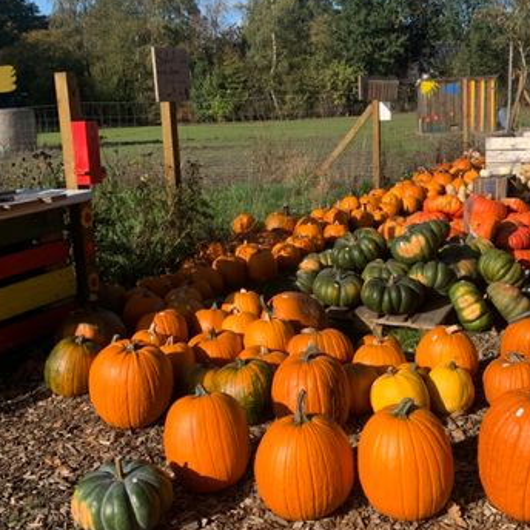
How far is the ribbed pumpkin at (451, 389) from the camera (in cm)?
355.5
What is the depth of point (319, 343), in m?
3.949
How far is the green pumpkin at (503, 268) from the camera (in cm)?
544.9
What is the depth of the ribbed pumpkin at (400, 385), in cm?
340.8
